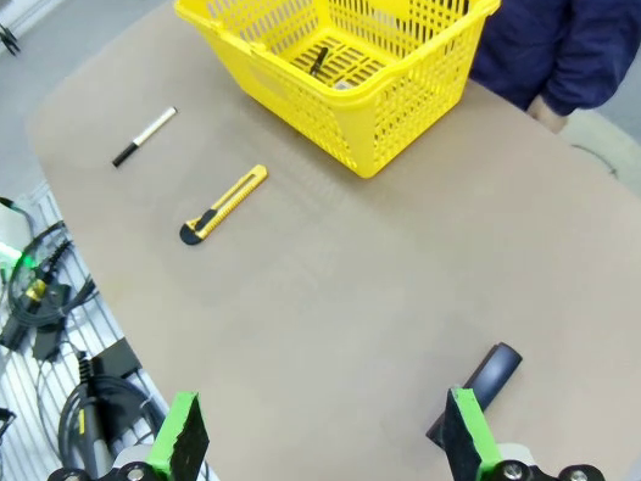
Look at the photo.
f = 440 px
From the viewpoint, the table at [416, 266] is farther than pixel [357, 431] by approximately 6.8 cm.
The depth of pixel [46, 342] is 70.1 cm.
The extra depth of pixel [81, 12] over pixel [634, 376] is 249.6 cm.
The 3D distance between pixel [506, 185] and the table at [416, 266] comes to 15.7 cm.
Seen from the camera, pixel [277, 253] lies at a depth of 53.4 cm.
